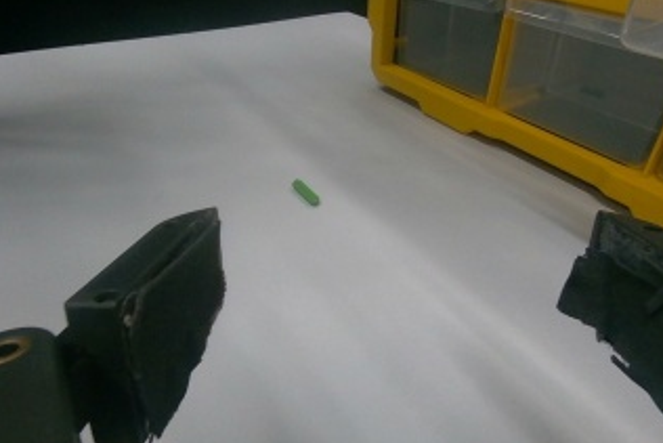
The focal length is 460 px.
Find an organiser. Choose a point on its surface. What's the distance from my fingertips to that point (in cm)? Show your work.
Where the fingertips would meet: at (391, 236), depth ≈ 11.2 cm
Organiser: at (590, 89), depth ≈ 28.4 cm
Ahead = object depth - fingertip depth = 28.4 - 11.2 = 17.2 cm
Right of the fingertips ≈ 13.8 cm
Down from the fingertips ≈ -8.2 cm
Distance = sqrt(ahead^2 + right^2 + down^2) = sqrt(17.2^2 + 13.8^2 + (-8.2)^2) = 23.5 cm
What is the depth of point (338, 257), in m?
0.244
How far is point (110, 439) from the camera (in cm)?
7.0
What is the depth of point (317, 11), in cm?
67.4
